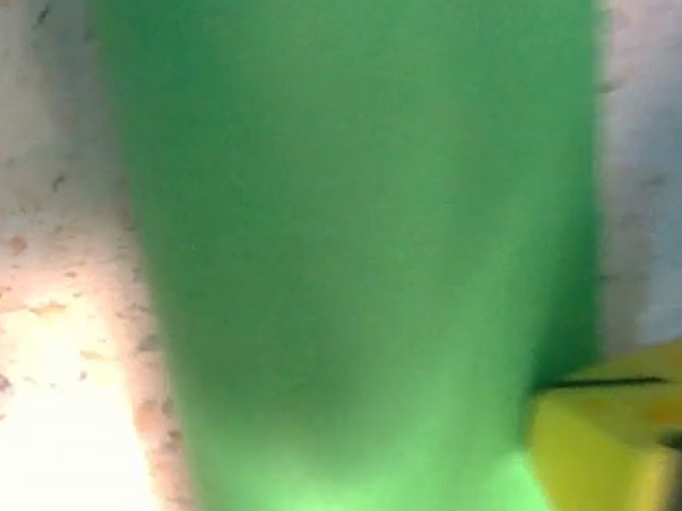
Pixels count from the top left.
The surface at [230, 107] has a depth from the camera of 11.5 centimeters.
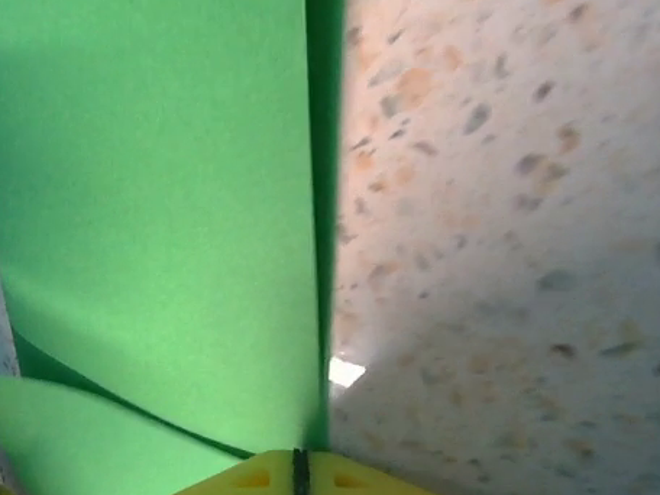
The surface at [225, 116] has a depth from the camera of 9.0 centimeters.
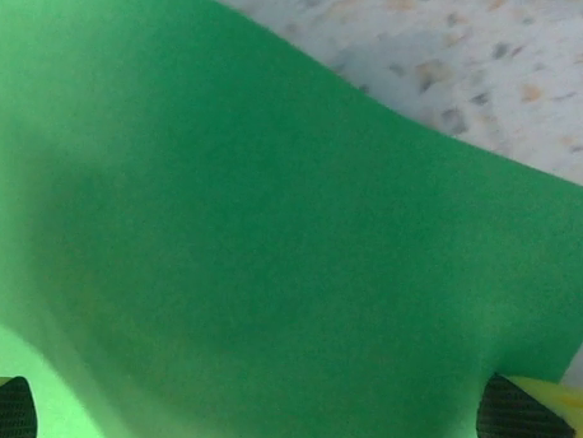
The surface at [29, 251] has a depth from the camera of 10.3 centimeters.
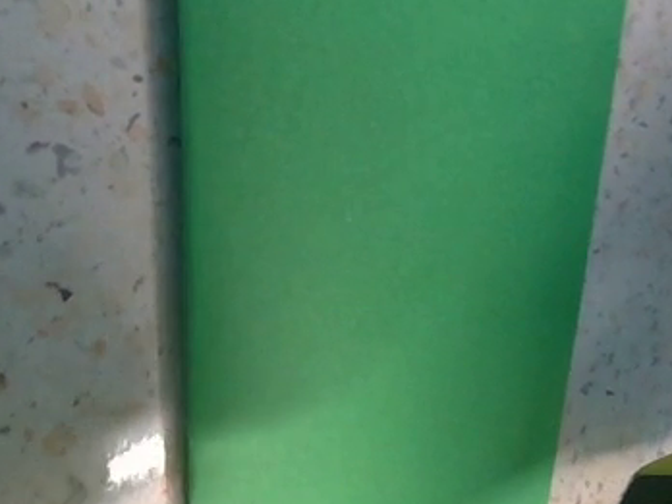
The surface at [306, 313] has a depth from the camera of 11.4 centimeters.
